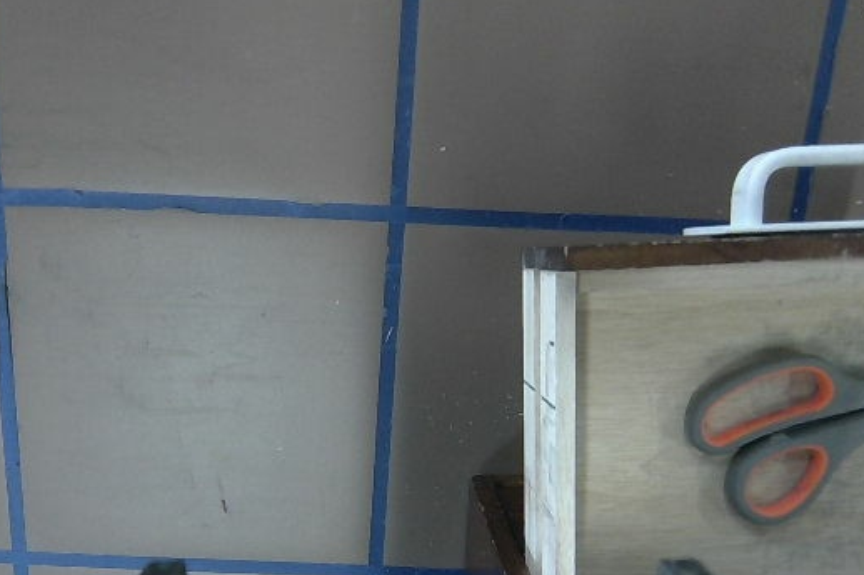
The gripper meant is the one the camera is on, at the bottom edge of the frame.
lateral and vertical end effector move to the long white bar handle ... 13.9 centimetres to the right; 8.3 centimetres up
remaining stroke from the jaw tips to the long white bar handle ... 17.8 centimetres
